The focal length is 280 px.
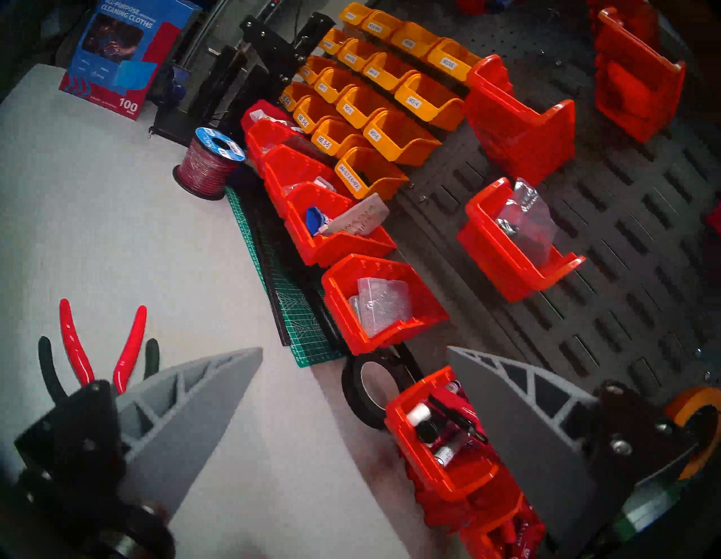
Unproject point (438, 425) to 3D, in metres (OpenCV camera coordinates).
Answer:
(0.080, 0.143, 0.252)

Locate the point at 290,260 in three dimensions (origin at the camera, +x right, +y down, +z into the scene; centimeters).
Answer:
(-11.9, -3.1, 49.7)

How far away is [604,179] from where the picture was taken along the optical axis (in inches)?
11.78

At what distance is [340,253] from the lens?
14.47 inches

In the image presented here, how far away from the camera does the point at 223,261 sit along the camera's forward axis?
1.267ft

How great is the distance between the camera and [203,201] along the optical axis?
441 mm

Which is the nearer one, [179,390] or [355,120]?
[179,390]

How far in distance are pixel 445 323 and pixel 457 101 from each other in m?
0.327

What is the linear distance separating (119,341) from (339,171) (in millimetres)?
391

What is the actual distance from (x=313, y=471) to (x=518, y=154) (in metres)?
0.394

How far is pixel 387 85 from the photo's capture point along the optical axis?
41.6cm

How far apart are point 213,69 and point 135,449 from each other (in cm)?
76.4

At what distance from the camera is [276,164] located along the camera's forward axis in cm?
42.7

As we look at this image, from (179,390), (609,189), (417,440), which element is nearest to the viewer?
(179,390)

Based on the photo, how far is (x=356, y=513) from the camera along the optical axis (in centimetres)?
26.1

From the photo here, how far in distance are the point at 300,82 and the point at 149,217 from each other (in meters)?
0.475

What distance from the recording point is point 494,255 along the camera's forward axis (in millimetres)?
243

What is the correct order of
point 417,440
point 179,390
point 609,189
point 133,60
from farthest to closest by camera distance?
point 133,60 → point 609,189 → point 417,440 → point 179,390

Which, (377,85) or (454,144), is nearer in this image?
(454,144)

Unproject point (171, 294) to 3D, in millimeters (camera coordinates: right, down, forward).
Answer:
(-209, 19, 293)

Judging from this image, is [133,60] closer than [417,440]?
No

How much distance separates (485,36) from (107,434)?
640 mm

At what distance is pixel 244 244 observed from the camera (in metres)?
0.444
